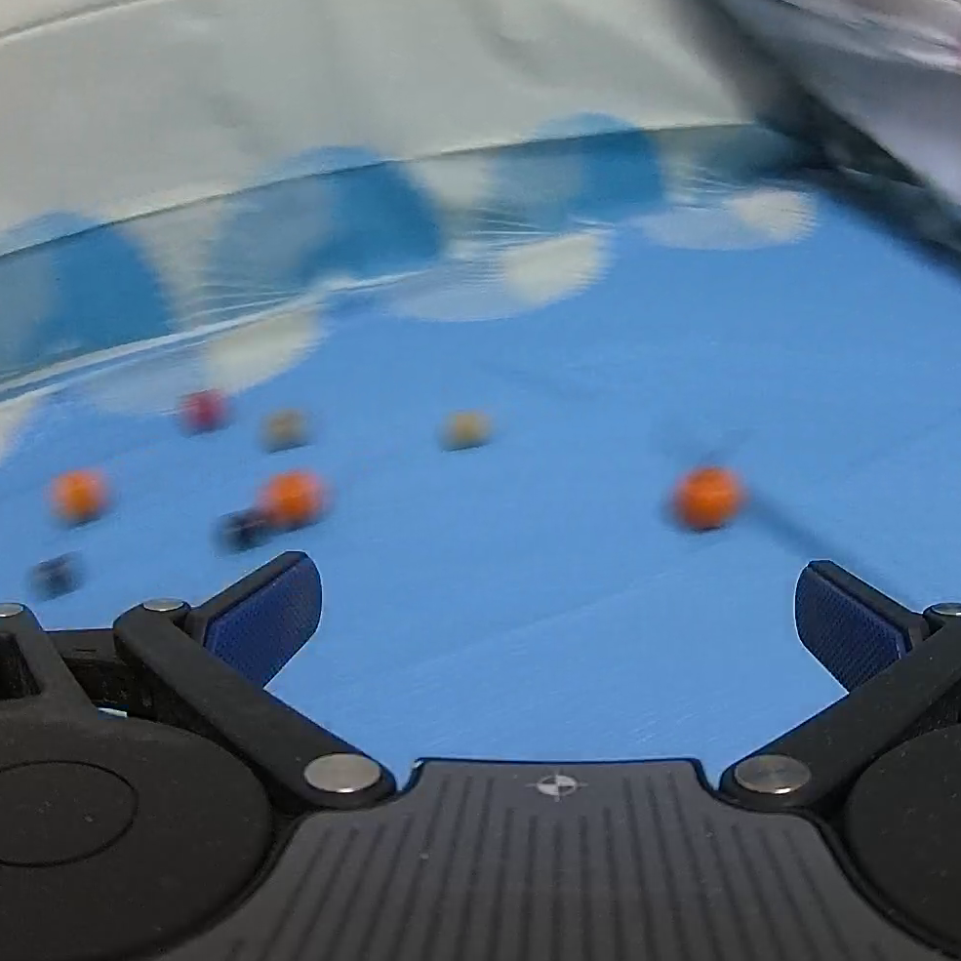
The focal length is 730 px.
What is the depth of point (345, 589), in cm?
40.2
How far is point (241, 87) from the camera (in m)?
0.625
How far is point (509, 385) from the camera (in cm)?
57.8
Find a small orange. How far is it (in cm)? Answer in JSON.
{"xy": [709, 496], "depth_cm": 43.4}
